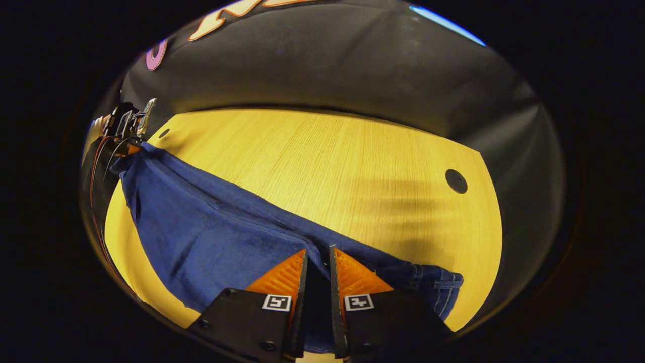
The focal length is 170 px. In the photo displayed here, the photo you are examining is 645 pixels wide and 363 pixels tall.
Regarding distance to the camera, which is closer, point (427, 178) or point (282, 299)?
point (282, 299)

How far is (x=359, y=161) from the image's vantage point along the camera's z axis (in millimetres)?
227

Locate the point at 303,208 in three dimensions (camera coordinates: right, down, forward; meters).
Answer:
(-0.024, 0.031, 0.188)

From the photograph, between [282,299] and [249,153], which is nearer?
[282,299]

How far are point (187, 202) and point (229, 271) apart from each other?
13.8 centimetres

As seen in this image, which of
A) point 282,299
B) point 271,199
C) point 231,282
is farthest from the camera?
point 271,199

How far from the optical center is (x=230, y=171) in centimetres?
22.1

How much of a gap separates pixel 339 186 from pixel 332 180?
1.4 centimetres

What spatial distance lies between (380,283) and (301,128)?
27.0 cm

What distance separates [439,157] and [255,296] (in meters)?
0.33

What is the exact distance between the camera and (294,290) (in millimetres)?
80

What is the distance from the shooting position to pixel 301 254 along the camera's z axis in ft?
0.43

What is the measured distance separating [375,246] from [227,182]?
21.9 cm

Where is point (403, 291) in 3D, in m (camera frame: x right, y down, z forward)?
(0.045, 0.068, 0.064)

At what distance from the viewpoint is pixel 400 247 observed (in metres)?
0.16

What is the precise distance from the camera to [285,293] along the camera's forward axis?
7.6cm

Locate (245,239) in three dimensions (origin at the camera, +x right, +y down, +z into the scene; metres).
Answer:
(-0.090, 0.070, 0.159)

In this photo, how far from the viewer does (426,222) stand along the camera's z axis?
0.569ft

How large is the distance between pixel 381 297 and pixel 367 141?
0.799 ft

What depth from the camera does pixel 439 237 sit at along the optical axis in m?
0.16

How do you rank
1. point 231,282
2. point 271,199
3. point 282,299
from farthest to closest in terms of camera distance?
point 271,199 > point 231,282 > point 282,299

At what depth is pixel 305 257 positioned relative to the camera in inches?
4.96

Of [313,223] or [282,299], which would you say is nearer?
[282,299]
